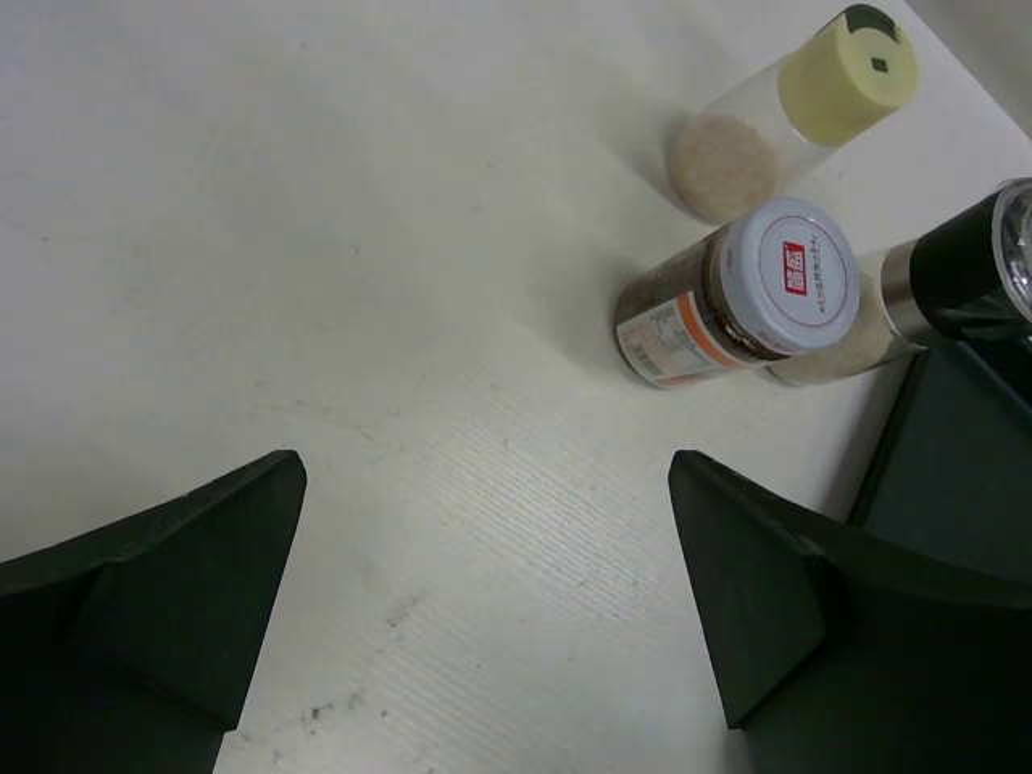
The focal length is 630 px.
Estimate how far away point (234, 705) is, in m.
0.12
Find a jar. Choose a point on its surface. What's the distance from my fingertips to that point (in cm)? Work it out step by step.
Where the fingertips would meet: at (484, 466), depth ≈ 14.9 cm
Jar: at (765, 291), depth ≈ 23.1 cm
Ahead = object depth - fingertip depth = 23.1 - 14.9 = 8.2 cm
Right of the fingertips ≈ 10.1 cm
Down from the fingertips ≈ -5.5 cm
Straight-line distance = sqrt(ahead^2 + right^2 + down^2) = sqrt(8.2^2 + 10.1^2 + (-5.5)^2) = 14.1 cm
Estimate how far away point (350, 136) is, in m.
0.28
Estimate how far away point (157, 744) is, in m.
0.09
